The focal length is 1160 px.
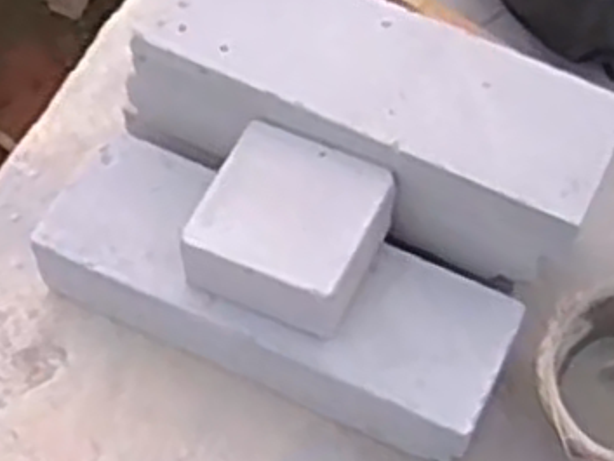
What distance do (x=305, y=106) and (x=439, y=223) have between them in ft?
0.735

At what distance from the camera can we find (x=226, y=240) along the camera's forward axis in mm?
1373

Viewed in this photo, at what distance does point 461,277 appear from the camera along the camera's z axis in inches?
56.64

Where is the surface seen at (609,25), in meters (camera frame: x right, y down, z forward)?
(0.441, -0.299, 1.689)

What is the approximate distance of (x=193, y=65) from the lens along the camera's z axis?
4.605 ft

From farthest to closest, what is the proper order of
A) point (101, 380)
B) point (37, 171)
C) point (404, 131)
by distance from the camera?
point (37, 171), point (101, 380), point (404, 131)

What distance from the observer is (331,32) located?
1416 mm

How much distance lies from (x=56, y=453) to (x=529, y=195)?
2.185 ft

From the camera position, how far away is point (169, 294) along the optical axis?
1.414m

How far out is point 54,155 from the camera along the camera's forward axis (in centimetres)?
170.1

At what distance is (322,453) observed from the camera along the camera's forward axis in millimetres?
1452

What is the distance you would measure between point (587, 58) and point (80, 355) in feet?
2.784

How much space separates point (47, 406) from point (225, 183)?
1.245 ft

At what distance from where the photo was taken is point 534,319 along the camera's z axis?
152.0 cm

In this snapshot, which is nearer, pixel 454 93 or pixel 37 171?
pixel 454 93

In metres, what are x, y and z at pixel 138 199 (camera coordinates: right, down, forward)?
(-0.210, -0.038, 1.464)

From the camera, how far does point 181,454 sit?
1466mm

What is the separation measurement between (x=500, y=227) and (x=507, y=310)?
0.378 ft

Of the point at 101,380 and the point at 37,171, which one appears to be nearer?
the point at 101,380

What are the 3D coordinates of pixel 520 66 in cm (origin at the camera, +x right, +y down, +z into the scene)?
(25.7, -19.6, 139.4)

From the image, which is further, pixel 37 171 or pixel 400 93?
pixel 37 171

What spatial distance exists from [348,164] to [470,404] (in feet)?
1.053

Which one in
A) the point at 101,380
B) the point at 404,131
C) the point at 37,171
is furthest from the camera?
the point at 37,171
